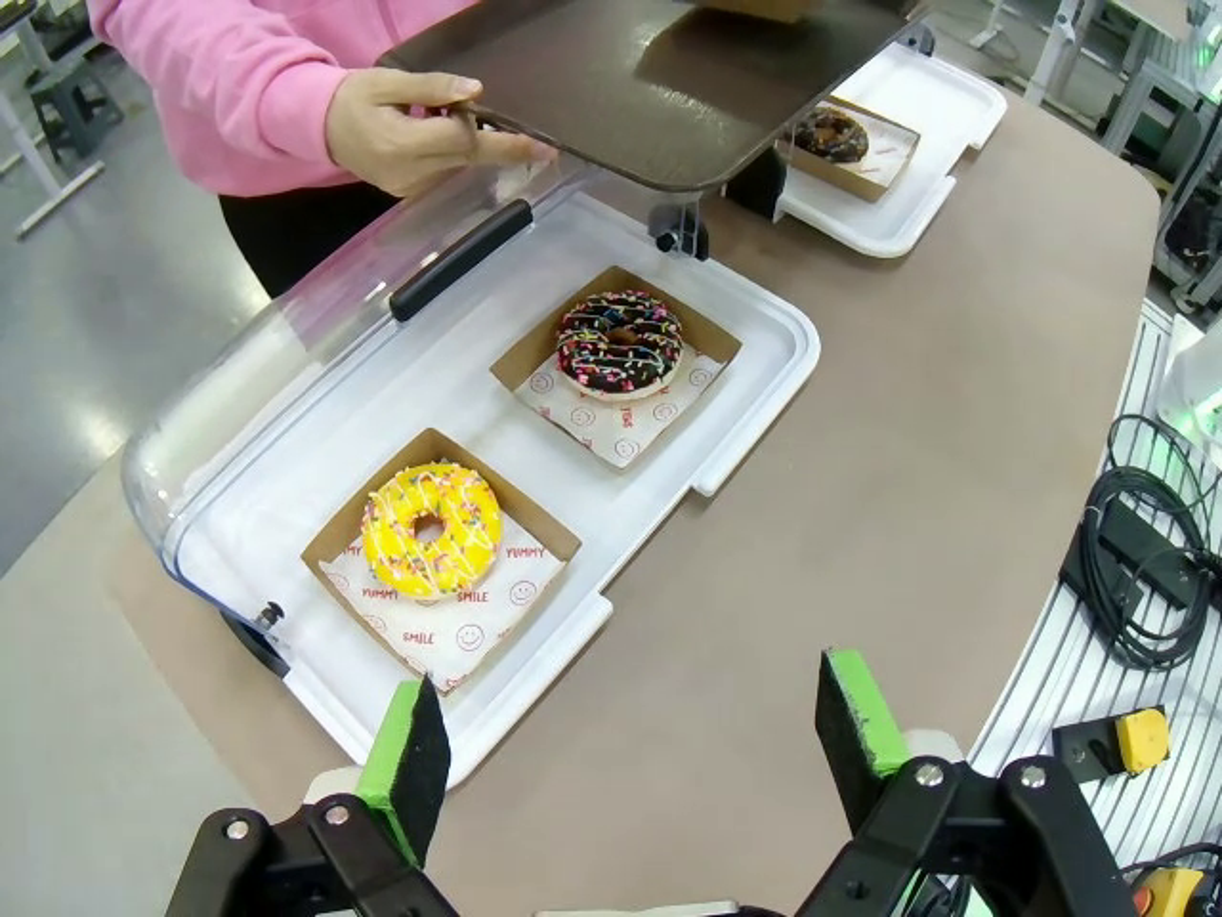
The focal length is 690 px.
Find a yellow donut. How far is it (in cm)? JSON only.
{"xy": [440, 491], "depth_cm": 44.5}
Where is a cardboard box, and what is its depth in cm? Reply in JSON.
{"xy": [527, 371], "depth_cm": 51.5}
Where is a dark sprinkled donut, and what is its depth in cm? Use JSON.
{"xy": [829, 134], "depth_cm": 64.2}
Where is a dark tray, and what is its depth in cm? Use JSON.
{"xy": [669, 94], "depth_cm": 38.4}
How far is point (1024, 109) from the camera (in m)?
0.758
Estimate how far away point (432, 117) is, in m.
0.391
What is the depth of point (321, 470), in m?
0.490
